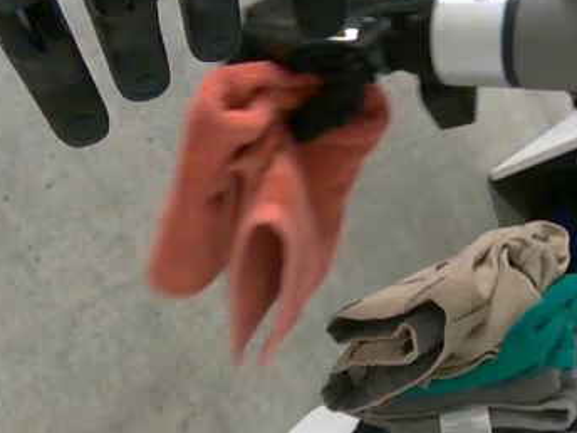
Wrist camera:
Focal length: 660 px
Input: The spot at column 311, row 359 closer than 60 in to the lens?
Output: Yes
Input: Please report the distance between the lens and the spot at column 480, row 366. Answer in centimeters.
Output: 56.9 cm
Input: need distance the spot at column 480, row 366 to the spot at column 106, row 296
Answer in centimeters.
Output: 46.7 cm
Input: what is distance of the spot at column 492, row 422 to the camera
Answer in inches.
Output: 22.3 in
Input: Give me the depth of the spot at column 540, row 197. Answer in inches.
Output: 76.7 in
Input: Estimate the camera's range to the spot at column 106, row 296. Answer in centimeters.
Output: 81.7 cm
